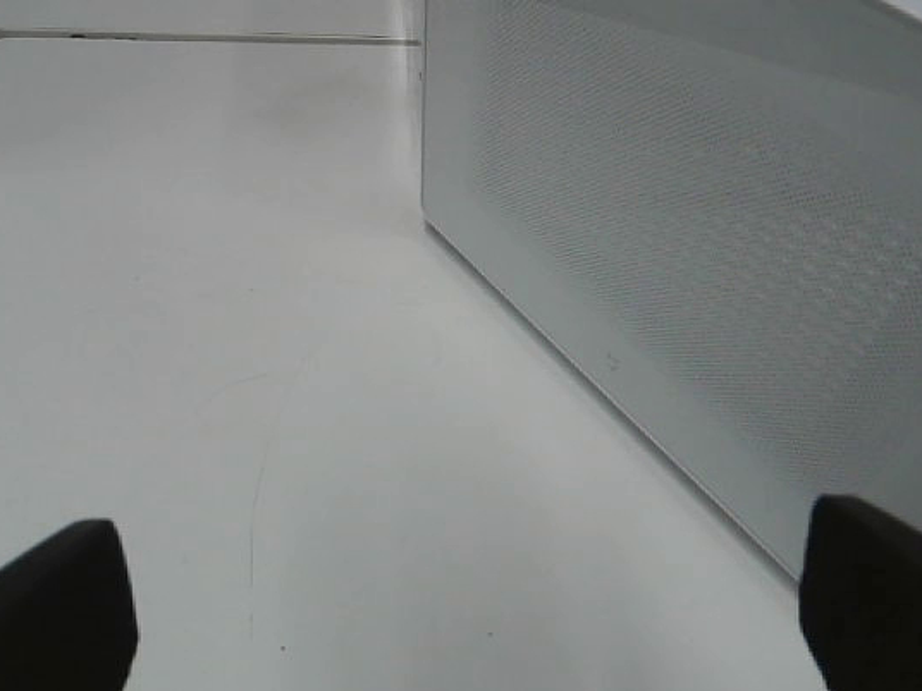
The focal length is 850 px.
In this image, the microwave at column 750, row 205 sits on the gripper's right.
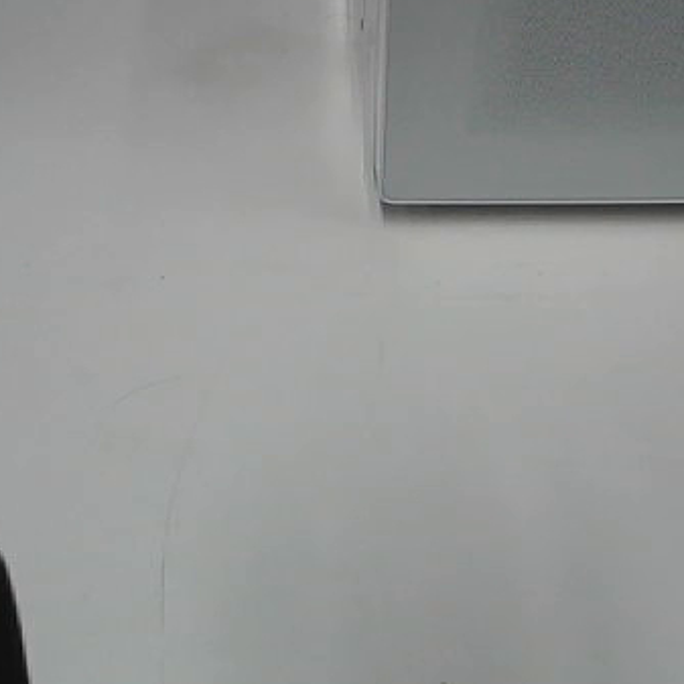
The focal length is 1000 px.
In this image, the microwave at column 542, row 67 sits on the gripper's right.
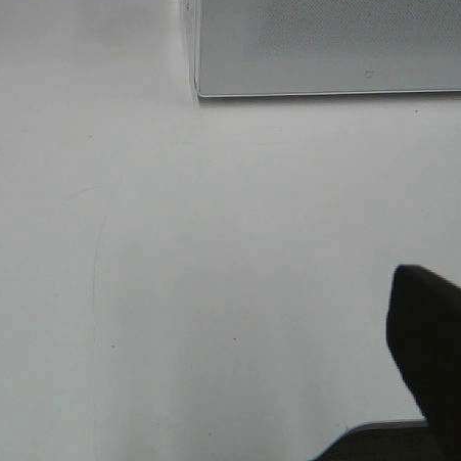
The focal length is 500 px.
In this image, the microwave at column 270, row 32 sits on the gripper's right.
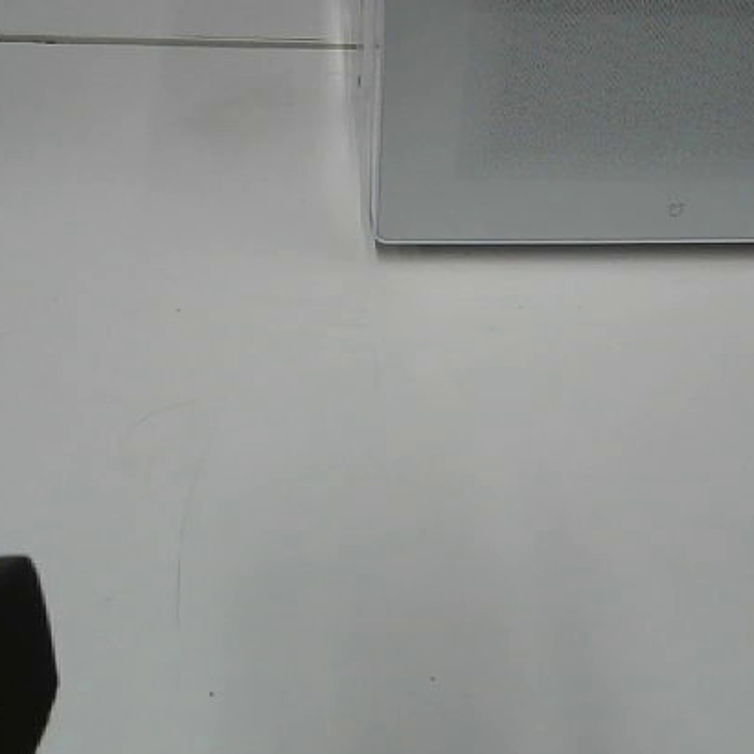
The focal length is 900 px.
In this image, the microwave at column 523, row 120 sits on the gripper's right.
